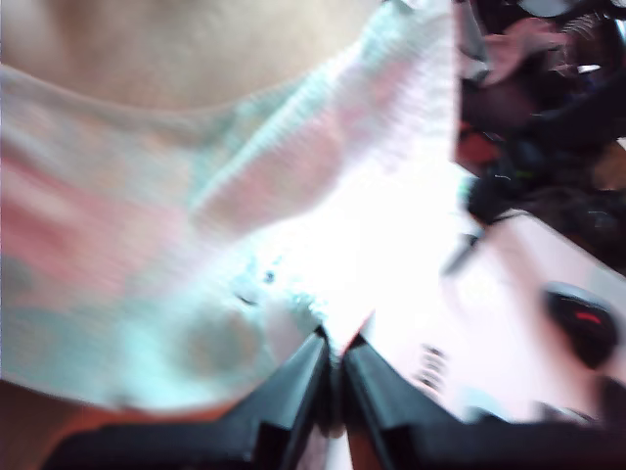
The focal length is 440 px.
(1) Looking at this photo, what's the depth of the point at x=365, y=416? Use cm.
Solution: about 8.7 cm
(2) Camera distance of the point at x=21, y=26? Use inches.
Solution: about 15.8 in
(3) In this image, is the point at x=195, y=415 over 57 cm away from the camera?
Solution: no
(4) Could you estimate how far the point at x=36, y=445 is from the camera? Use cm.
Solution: about 30.3 cm
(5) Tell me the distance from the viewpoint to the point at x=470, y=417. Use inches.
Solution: about 18.3 in
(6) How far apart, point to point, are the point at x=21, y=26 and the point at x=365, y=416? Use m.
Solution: about 0.479 m
